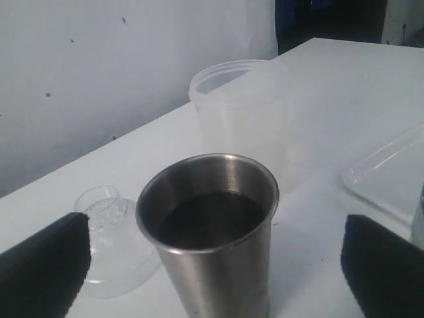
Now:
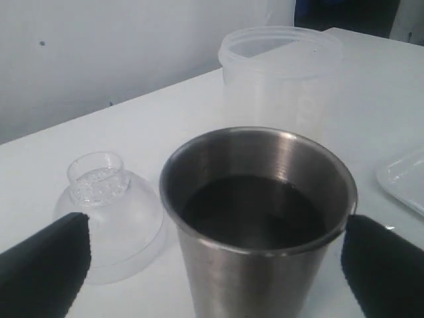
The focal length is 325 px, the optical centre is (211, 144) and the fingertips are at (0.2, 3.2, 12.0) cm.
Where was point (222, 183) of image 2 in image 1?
[190, 203]
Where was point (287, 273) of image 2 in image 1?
[236, 262]
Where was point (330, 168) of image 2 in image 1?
[262, 176]
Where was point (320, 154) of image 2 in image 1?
[254, 167]
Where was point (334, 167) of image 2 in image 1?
[264, 175]
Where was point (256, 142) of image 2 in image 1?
[209, 166]
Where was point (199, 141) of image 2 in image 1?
[165, 173]
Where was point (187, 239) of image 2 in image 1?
[162, 251]
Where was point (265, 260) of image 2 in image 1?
[217, 255]
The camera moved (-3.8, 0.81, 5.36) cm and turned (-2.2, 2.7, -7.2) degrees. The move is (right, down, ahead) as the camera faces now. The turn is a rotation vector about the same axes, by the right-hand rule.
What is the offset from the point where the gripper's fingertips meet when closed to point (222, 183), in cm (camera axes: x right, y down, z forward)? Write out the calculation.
Match in image 1: (190, 203)
Lens distortion: small
Without the rotation = (190, 203) rotated by (2.2, -2.7, 7.2) degrees = (168, 186)
Parallax in x = 168 - 222 = -54 px
Pixels from centre = 168 - 211 = -43 px
Depth = (focal length * move right - pixels from centre * move ahead) / parallax = (325 * (-3.8) - (-43) * 5.36) / (-54) = (-1235 - (-230.48)) / (-54) = -1004.52 / (-54) = 18.6 cm
Right of the camera = (x - centre x) * depth / focal length = (222 - 211) * 18.6 / 325 = 0.6 cm
Down from the camera = (y - centre y) * depth / focal length = (183 - 144) * 18.6 / 325 = 2.2 cm
From the fingertips = (right, down, depth) - fingertips = (0.6, 2.2, 18.6) - (0.2, 3.2, 12.0) = (0.4, -1.0, 6.6) cm
Is that point where the fingertips would close? no
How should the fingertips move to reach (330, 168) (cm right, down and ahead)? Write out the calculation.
Match in image 1: (262, 176)
Lens distortion: small
Without the rotation = (262, 176) rotated by (2.2, -2.7, 7.2) degrees = (243, 168)
Parallax in x = 243 - 330 = -87 px
Pixels from centre = 243 - 211 = 32 px
Depth = (focal length * move right - pixels from centre * move ahead) / parallax = (325 * (-3.8) - 32 * 5.36) / (-87) = (-1235 - 171.52) / (-87) = -1406.52 / (-87) = 16.2 cm
Right of the camera = (x - centre x) * depth / focal length = (330 - 211) * 16.2 / 325 = 5.9 cm
Down from the camera = (y - centre y) * depth / focal length = (168 - 144) * 16.2 / 325 = 1.2 cm
From the fingertips = (right, down, depth) - fingertips = (5.9, 1.2, 16.2) - (0.2, 3.2, 12.0) = (5.7, -2.0, 4.2) cm
Is that point where the fingertips would close? no
